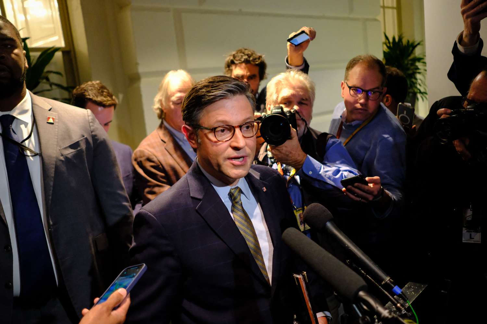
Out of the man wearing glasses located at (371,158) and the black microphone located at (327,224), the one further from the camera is the man wearing glasses.
